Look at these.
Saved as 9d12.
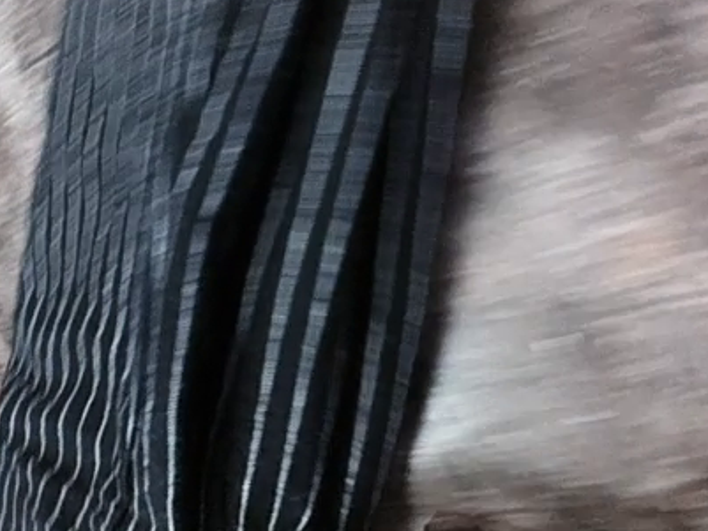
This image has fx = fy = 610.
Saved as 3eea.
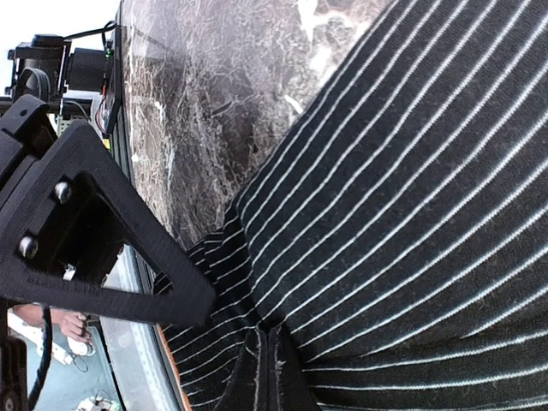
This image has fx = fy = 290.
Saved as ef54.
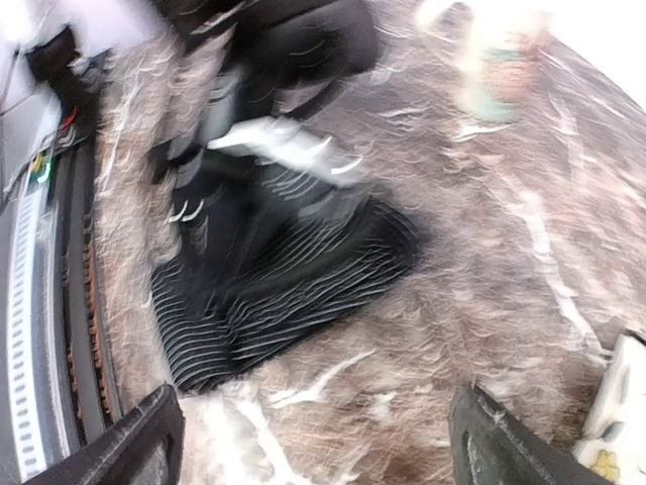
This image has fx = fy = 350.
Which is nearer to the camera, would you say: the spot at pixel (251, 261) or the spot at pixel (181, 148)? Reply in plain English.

From the camera's viewpoint, the closer of the spot at pixel (251, 261) and the spot at pixel (181, 148) is the spot at pixel (181, 148).

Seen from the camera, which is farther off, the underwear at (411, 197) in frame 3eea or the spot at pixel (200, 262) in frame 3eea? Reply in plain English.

Comparing how far the underwear at (411, 197) in frame 3eea and the spot at pixel (200, 262) in frame 3eea are from the camera, the farther is the spot at pixel (200, 262) in frame 3eea.

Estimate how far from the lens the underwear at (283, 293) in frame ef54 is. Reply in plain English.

The z-distance from the camera to the underwear at (283, 293) in frame ef54 is 22.5 cm.

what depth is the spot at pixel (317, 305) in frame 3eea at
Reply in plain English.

The spot at pixel (317, 305) in frame 3eea appears at a camera distance of 7.4 cm.

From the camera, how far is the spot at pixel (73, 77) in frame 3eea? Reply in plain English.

The distance from the camera to the spot at pixel (73, 77) in frame 3eea comes out to 30.9 cm.

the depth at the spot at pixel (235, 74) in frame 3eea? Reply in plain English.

The camera is separated from the spot at pixel (235, 74) in frame 3eea by 11.7 cm.

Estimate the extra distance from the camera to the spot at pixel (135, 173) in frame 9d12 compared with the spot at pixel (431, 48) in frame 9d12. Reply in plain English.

The depth offset of the spot at pixel (135, 173) in frame 9d12 relative to the spot at pixel (431, 48) in frame 9d12 is 2.8 cm.

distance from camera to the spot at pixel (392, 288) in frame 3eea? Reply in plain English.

The camera is separated from the spot at pixel (392, 288) in frame 3eea by 5.7 cm.

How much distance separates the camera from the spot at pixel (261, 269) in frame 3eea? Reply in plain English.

Measured from the camera, the spot at pixel (261, 269) in frame 3eea is 9.4 cm away.

